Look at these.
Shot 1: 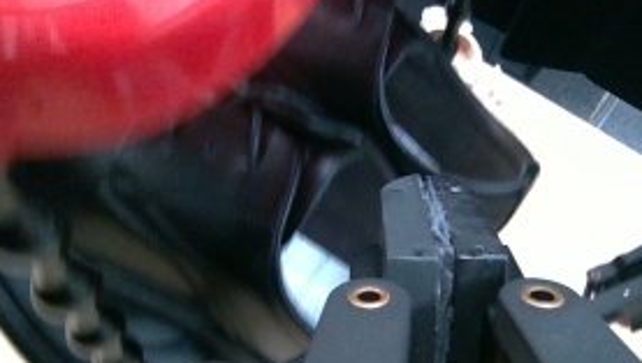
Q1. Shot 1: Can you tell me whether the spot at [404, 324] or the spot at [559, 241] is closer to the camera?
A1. spot at [404, 324]

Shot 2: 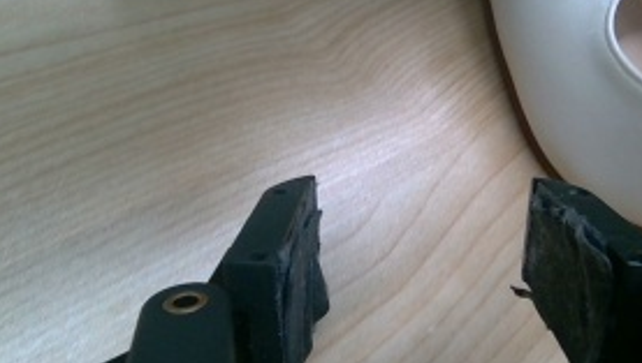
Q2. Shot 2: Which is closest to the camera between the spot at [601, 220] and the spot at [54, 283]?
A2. spot at [601, 220]

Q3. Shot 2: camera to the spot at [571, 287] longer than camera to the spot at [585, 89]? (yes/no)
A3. No

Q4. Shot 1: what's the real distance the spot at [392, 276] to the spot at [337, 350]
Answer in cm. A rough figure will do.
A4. 2

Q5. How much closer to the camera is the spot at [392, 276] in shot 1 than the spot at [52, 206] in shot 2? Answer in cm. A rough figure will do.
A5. 4

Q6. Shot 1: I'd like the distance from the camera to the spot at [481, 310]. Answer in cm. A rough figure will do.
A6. 8

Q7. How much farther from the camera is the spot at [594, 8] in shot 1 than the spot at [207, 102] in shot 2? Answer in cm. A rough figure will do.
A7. 96

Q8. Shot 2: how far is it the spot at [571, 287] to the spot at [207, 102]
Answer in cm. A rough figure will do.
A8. 10

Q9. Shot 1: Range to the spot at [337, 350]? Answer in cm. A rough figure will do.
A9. 6

